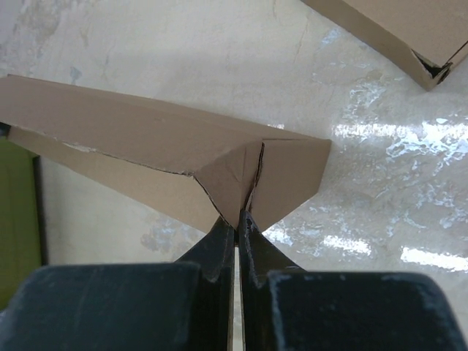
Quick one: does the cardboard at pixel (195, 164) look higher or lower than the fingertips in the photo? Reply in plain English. In the photo, the cardboard at pixel (195, 164) appears higher than the fingertips.
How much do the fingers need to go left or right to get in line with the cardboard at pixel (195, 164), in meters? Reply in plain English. Looks like 0.018 m left.
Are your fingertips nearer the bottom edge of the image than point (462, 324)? No.
